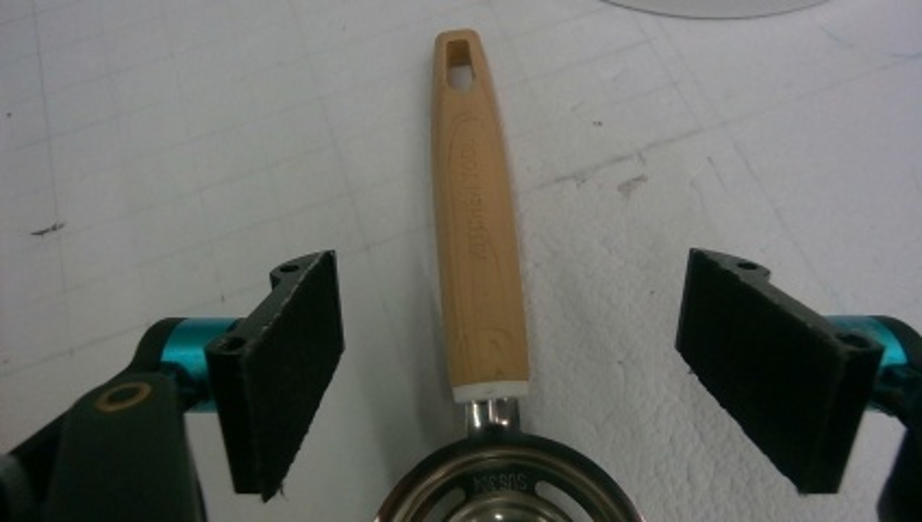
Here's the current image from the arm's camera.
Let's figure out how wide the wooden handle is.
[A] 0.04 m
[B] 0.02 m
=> B
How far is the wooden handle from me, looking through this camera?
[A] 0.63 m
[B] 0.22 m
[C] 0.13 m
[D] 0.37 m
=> C
